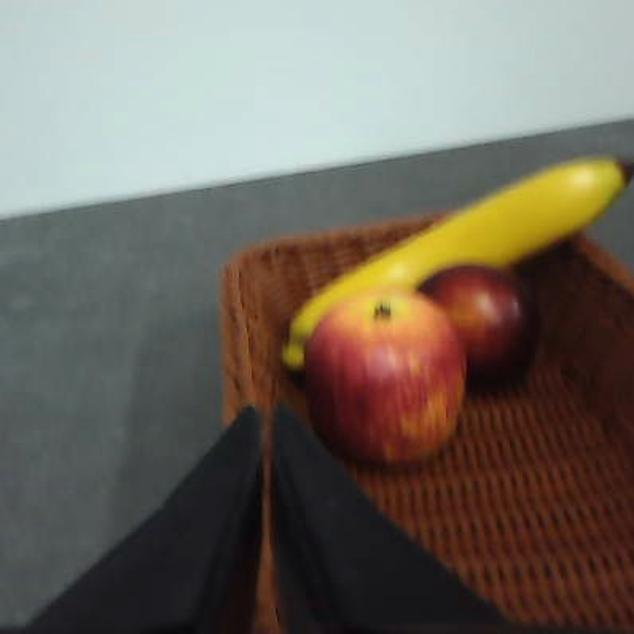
Is the apple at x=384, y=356 too wide to be grasped by fingers that can open only to 8 cm?
A. Yes
B. No
B
Is the apple sitting left or right of the basket at x=593, y=497 in the photo?
A. right
B. left
B
Take the basket at x=593, y=497 as the reference point: in the frame, is the banana up or down from it?
A. down
B. up
B
If the robot picked up the banana, would it need to carry it left or right to reach the apple?
A. left
B. right
A
